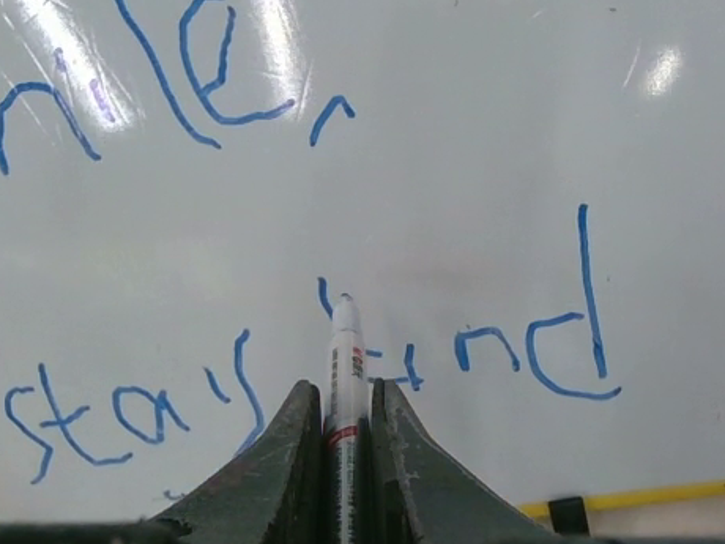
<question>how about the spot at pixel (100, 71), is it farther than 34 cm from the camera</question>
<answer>no</answer>
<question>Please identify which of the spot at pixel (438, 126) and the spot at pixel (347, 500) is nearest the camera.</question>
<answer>the spot at pixel (347, 500)</answer>
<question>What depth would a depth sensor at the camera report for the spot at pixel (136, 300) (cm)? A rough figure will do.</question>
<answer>25 cm</answer>
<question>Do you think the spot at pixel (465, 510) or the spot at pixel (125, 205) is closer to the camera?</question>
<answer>the spot at pixel (465, 510)</answer>
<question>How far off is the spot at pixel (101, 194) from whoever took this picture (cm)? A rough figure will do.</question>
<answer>24 cm</answer>
